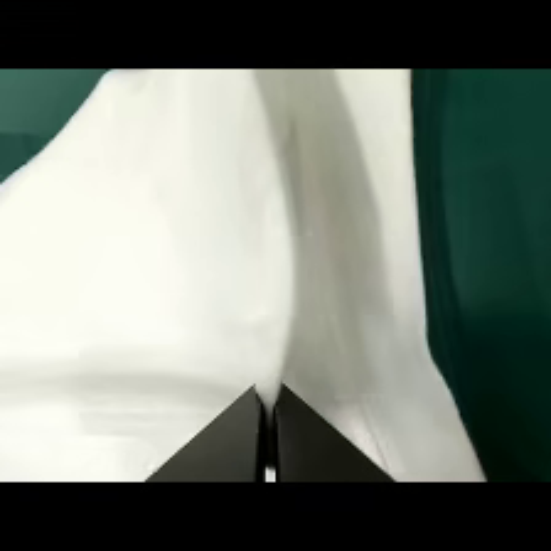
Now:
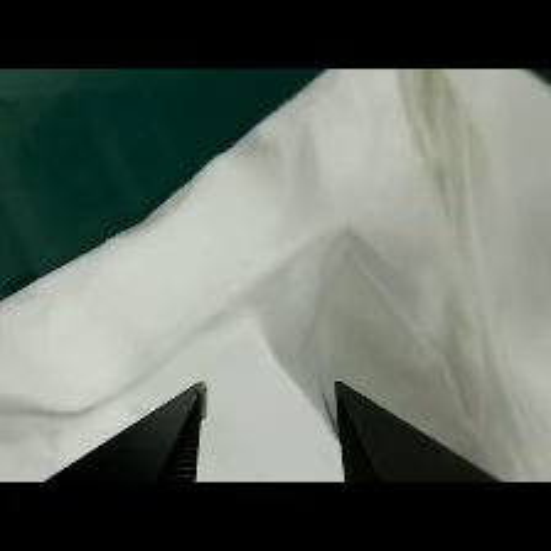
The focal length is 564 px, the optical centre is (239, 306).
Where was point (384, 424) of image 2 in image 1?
on the gripper
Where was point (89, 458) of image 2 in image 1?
on the gripper
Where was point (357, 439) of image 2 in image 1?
on the gripper
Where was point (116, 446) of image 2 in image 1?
on the gripper
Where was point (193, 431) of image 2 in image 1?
on the gripper
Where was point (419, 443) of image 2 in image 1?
on the gripper
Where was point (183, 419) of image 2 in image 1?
on the gripper
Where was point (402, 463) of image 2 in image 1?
on the gripper
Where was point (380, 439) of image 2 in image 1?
on the gripper
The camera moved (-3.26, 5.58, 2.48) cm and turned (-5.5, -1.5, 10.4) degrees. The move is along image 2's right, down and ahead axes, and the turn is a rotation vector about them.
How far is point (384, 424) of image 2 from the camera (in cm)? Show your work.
Match in image 1: it moves with the camera, so can't triangulate
Estimated depth: about 13.2 cm
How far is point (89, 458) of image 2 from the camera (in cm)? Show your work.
Match in image 1: it moves with the camera, so can't triangulate
Estimated depth: about 11.8 cm
